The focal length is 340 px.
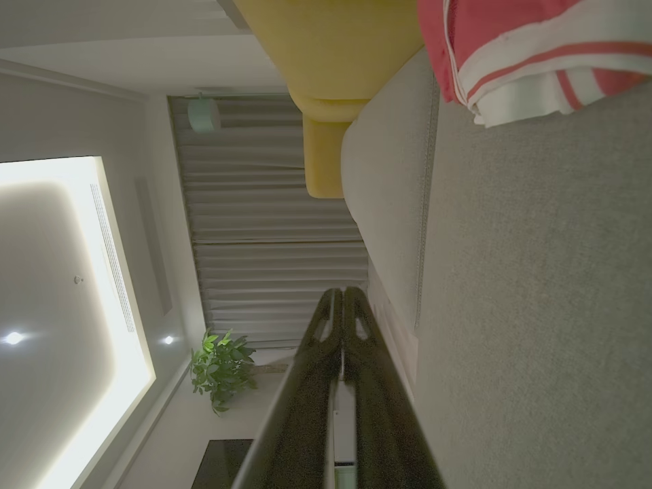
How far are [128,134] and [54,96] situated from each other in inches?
33.18

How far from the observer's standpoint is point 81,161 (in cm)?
264.8

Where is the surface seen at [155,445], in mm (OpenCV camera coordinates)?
(-1522, 1789, 2866)

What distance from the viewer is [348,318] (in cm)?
8.7

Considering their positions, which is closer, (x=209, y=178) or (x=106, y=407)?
(x=106, y=407)

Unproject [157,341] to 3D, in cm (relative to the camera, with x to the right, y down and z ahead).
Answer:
(-184.2, 106.6, 364.2)

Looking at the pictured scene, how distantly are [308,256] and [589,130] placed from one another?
3.814 meters

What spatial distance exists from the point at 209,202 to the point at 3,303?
2028 millimetres

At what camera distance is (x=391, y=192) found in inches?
26.90

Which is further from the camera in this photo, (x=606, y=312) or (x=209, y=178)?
(x=209, y=178)

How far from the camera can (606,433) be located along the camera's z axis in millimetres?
133

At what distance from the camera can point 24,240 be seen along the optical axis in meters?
2.257

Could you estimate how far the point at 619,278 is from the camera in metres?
0.131

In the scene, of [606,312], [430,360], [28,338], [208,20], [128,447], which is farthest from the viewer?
[128,447]

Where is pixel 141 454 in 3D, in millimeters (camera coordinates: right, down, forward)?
(-1604, 1823, 2787)

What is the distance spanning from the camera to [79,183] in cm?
275.3

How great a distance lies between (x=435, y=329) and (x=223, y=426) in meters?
3.343

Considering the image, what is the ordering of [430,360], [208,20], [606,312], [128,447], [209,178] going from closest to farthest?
1. [606,312]
2. [430,360]
3. [208,20]
4. [128,447]
5. [209,178]

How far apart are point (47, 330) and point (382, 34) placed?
9.645 ft

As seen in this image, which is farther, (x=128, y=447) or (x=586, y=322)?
(x=128, y=447)

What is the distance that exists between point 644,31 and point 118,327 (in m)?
3.817

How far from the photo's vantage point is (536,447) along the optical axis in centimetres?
17.6

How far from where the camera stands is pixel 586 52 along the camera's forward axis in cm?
10.9
